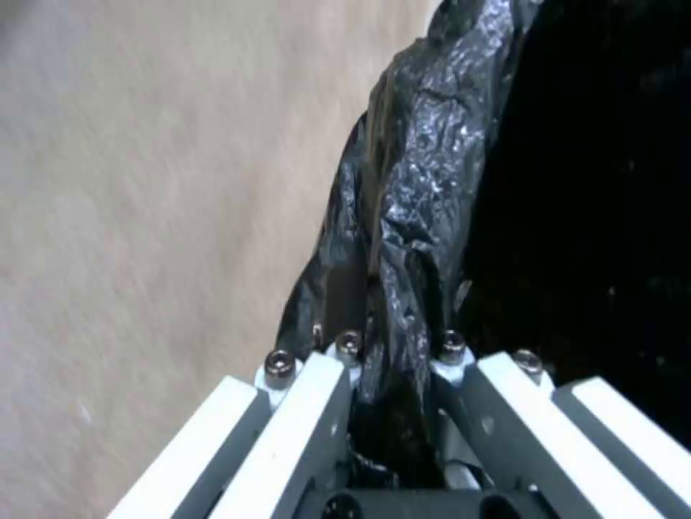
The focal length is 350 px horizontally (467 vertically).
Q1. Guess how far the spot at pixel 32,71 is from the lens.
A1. 14.7 inches

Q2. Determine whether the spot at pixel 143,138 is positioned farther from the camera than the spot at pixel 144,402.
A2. yes

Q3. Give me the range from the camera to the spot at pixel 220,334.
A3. 14.1 inches

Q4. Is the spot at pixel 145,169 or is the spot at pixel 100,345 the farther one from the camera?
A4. the spot at pixel 145,169

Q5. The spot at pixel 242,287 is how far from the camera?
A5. 14.8 inches

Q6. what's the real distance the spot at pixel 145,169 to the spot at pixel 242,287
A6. 5.6 inches

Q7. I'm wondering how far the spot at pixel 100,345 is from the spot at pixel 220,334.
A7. 4.2 inches

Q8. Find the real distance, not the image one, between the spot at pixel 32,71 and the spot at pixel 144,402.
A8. 11.7 inches

